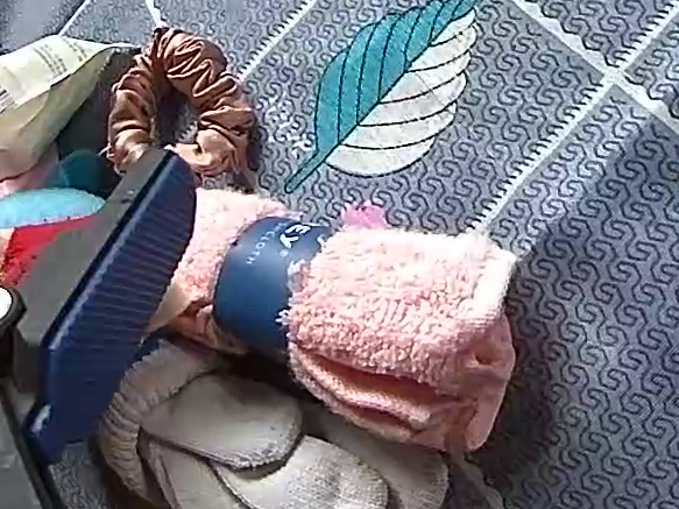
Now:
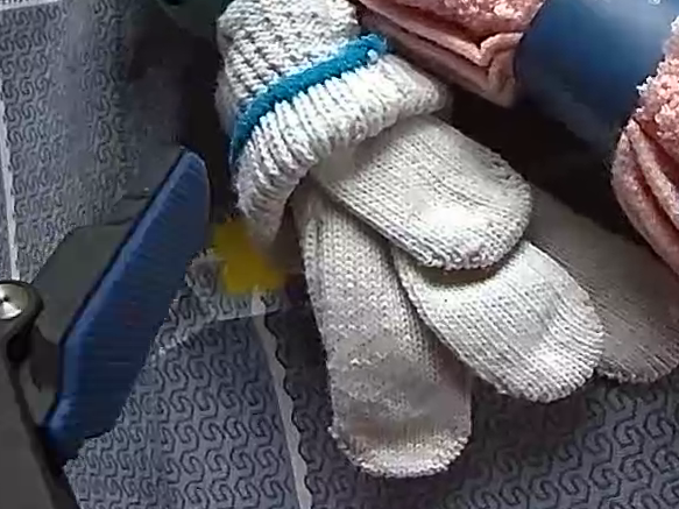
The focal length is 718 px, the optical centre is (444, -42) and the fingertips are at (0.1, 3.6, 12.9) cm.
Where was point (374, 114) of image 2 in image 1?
[167, 381]
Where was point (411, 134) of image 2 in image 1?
[200, 387]
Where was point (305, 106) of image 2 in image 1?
[124, 388]
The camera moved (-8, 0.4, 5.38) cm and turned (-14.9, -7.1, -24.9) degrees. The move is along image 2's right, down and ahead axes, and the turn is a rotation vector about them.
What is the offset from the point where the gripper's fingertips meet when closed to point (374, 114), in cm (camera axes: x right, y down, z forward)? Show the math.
Same point in image 1: (167, 381)
Lens distortion: too large to triangulate
Depth ≈ 13.8 cm
Right of the camera = (x - centre x) * depth / focal length = (374 - 444) * 13.8 / 718 = -1.3 cm
Down from the camera = (y - centre y) * depth / focal length = (114 - (-42)) * 13.8 / 718 = 3.0 cm
Offset = (right, down, depth) - fingertips = (-1.3, 3.0, 13.8) - (0.1, 3.6, 12.9) = (-1.4, -0.6, 0.9) cm
Between the fingers? maybe
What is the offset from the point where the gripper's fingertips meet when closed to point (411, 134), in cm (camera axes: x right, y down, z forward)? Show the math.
Same point in image 1: (200, 387)
Lens distortion: too large to triangulate
Depth ≈ 14.5 cm
Right of the camera = (x - centre x) * depth / focal length = (411 - 444) * 14.5 / 718 = -0.7 cm
Down from the camera = (y - centre y) * depth / focal length = (134 - (-42)) * 14.5 / 718 = 3.6 cm
Offset = (right, down, depth) - fingertips = (-0.7, 3.6, 14.5) - (0.1, 3.6, 12.9) = (-0.8, 0.0, 1.6) cm
Between the fingers? no
